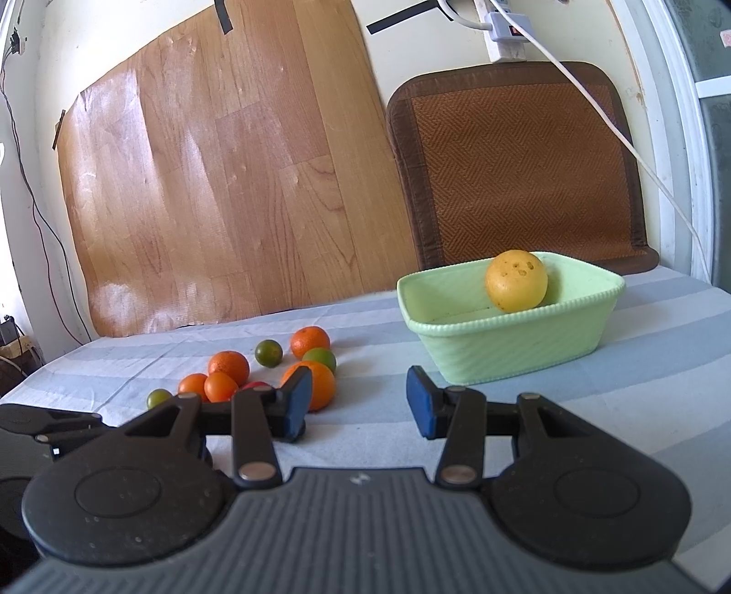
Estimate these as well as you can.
Question: Ranking pixel [371, 298] and pixel [613, 332] by distance from the camera, which comes out farther?
Answer: Ranking pixel [371, 298] and pixel [613, 332] by depth, the farther comes out as pixel [371, 298].

Question: Pixel [489, 553] is less than 70 mm from camera, true?
Answer: yes

Question: distance camera pixel [182, 90]
In millimetres, please.
Answer: Looking through the camera, pixel [182, 90] is about 466 mm away.

Question: distance camera pixel [228, 203]
In millimetres, please.
Answer: The distance between the lens and pixel [228, 203] is 518 mm.

Question: Depth check: which is nearer the camera, pixel [545, 116] or pixel [141, 186]?
Answer: Of pixel [545, 116] and pixel [141, 186], nearest the camera position is pixel [545, 116].

Question: In three-dimensional space, how far apart are pixel [489, 553] and pixel [141, 186], in millimetres?
Answer: In the real scene, pixel [489, 553] and pixel [141, 186] are separated by 707 mm, point to point.

Question: Find the distance between pixel [545, 116] and pixel [371, 298]. In millimetres, please.
Answer: Measured in 3D, the distance from pixel [545, 116] to pixel [371, 298] is 375 mm.

